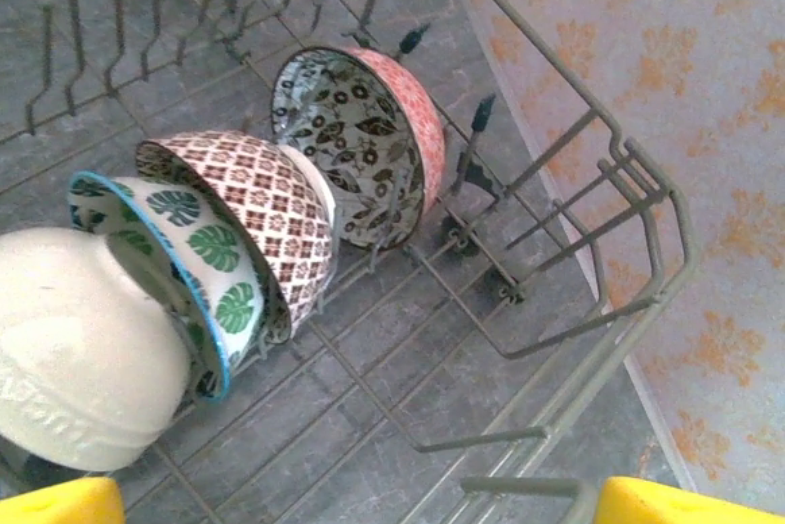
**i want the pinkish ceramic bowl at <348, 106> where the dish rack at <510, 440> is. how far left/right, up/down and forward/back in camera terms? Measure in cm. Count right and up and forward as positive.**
(6.9, -18.0, -11.1)

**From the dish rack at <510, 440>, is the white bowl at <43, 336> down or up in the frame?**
up

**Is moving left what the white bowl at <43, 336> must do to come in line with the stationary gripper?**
no

